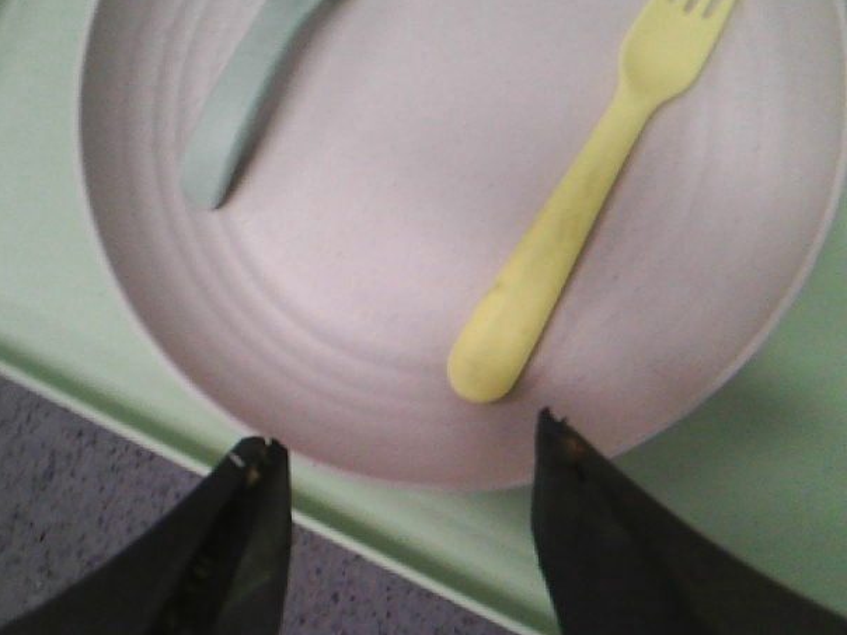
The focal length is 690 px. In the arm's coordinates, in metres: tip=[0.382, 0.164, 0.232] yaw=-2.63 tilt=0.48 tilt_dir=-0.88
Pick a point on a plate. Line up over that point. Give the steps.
Plate: at (309, 303)
Where the gripper would land: (438, 432)
Error right in the picture ~ -0.043 m
Error up in the picture ~ 0.042 m
Picture right, in the arm's axes = (cos(yaw), sin(yaw)) = (cos(-2.63), sin(-2.63)) = (-0.872, -0.490)
Picture up, in the arm's axes = (-sin(yaw), cos(yaw)) = (0.490, -0.872)
Move = error right * picture right + error up * picture up = -0.043 * (-0.872, -0.490) + 0.042 * (0.490, -0.872) = (0.058, -0.016) m
New position = tip + move = (0.382, 0.164) + (0.058, -0.016) = (0.440, 0.148) m
Distance to move = sqrt(0.058**2 + (-0.016)**2) = 0.060 m
Lined up before the move (within 0.02 m)? 0.060 >= 0.02, so no
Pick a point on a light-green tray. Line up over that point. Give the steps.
Light-green tray: at (752, 470)
Where the gripper would land: (438, 432)
Error right in the picture ~ 0.097 m
Error up in the picture ~ -0.015 m
Picture right, in the arm's axes = (cos(yaw), sin(yaw)) = (cos(-2.63), sin(-2.63)) = (-0.872, -0.490)
Picture up, in the arm's axes = (-sin(yaw), cos(yaw)) = (0.490, -0.872)
Move = error right * picture right + error up * picture up = 0.097 * (-0.872, -0.490) + (-0.015) * (0.490, -0.872) = (-0.092, -0.034) m
New position = tip + move = (0.382, 0.164) + (-0.092, -0.034) = (0.290, 0.130) m
Distance to move = sqrt((-0.092)**2 + (-0.034)**2) = 0.098 m
Lined up before the move (within 0.02 m)? 0.098 >= 0.02, so no
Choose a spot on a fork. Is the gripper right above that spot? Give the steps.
Fork: at (668, 46)
Where the gripper would land: (438, 432)
Error right in the picture ~ 0.076 m
Error up in the picture ~ 0.121 m
Picture right, in the arm's axes = (cos(yaw), sin(yaw)) = (cos(-2.63), sin(-2.63)) = (-0.872, -0.490)
Picture up, in the arm's axes = (-sin(yaw), cos(yaw)) = (0.490, -0.872)
Move = error right * picture right + error up * picture up = 0.076 * (-0.872, -0.490) + 0.121 * (0.490, -0.872) = (-0.007, -0.143) m
New position = tip + move = (0.382, 0.164) + (-0.007, -0.143) = (0.375, 0.021) m
Distance to move = sqrt((-0.007)**2 + (-0.143)**2) = 0.143 m
Lined up (within 0.02 m)? 0.143 >= 0.02, so no
